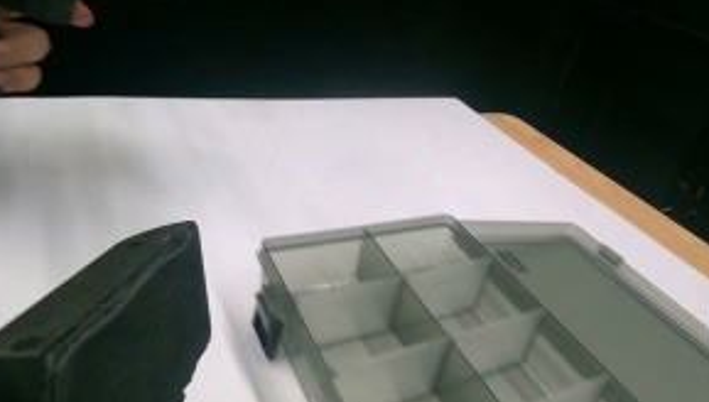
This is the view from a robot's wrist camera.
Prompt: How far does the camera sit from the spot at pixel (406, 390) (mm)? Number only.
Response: 261

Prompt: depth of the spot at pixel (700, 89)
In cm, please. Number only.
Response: 136.2

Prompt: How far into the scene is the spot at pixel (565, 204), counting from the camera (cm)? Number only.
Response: 48.5

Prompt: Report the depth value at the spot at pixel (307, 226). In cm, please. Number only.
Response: 39.2

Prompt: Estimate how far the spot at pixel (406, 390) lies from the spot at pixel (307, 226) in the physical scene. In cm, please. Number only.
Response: 16.2

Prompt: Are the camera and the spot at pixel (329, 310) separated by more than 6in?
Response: yes

